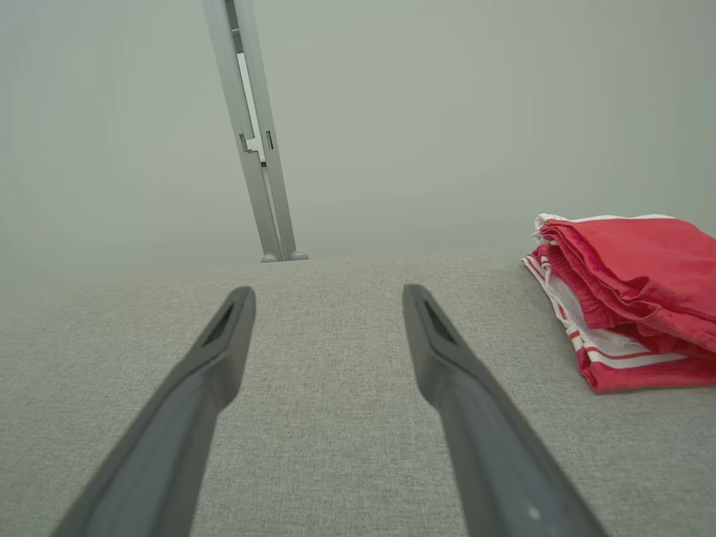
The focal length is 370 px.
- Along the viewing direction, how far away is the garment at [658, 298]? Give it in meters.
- 0.241 meters
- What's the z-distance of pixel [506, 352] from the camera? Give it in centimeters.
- 29.6 centimeters
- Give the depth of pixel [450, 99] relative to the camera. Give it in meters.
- 0.675 meters
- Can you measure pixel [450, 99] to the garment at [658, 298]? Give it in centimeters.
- 53.9 centimeters
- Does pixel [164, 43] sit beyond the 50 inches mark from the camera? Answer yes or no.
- No
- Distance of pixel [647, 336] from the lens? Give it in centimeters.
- 27.9 centimeters
